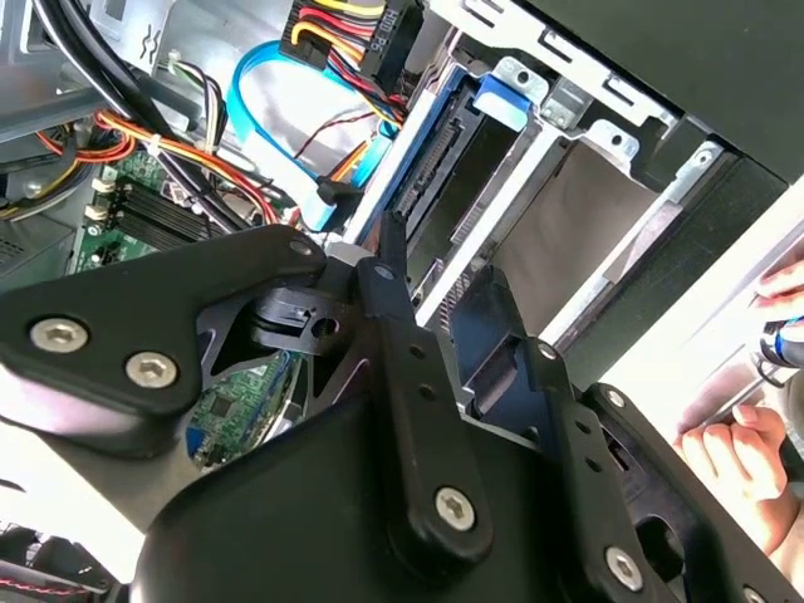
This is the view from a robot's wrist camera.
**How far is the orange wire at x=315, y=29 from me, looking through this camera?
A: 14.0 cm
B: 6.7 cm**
A: 14.0 cm

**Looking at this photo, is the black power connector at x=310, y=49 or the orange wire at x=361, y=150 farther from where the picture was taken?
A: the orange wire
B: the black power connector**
A: the orange wire

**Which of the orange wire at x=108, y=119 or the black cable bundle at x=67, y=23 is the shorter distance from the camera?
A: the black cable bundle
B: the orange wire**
A: the black cable bundle

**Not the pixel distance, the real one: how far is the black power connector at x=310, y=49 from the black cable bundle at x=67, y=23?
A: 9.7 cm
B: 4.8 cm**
A: 9.7 cm

